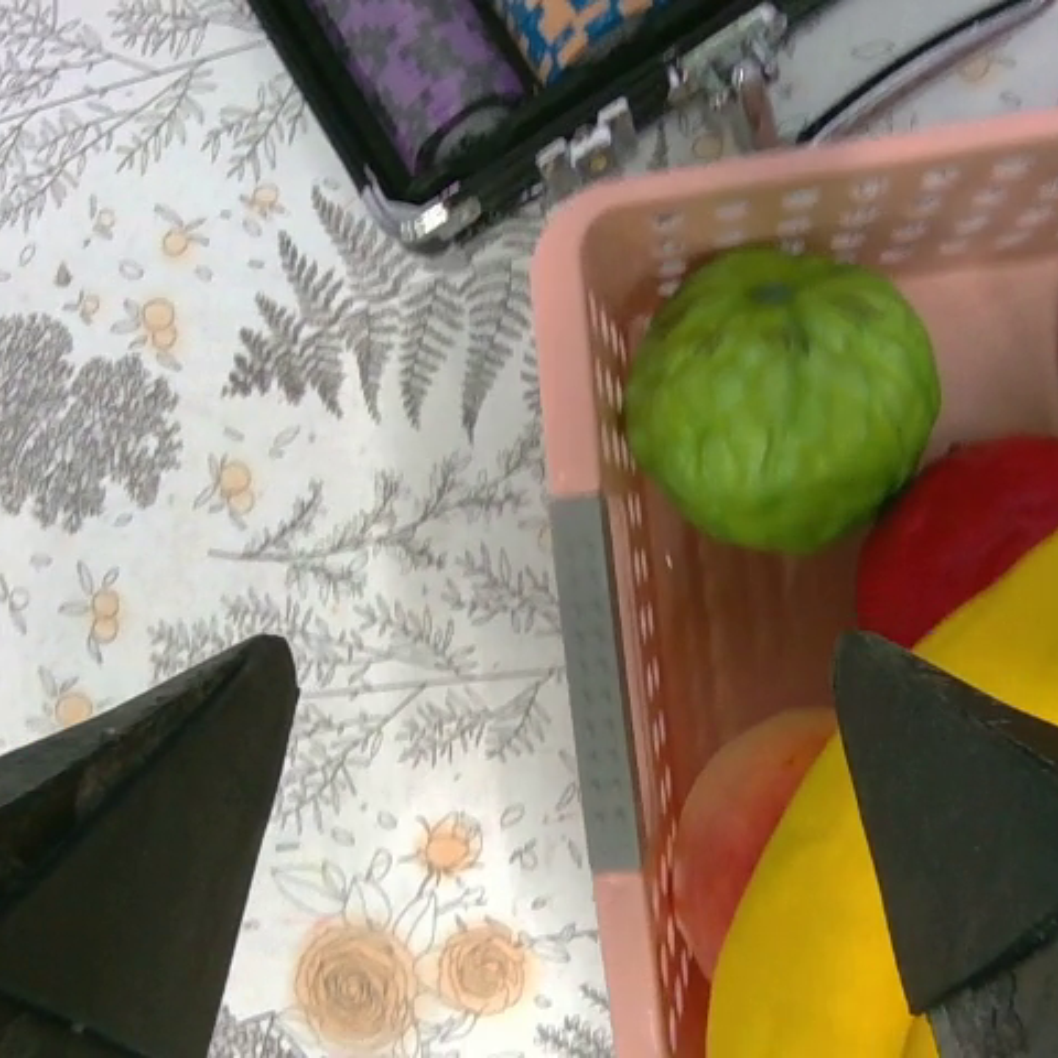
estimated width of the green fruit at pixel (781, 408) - 2.7 inches
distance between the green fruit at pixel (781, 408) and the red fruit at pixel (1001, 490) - 1.9 inches
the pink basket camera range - 8.8 inches
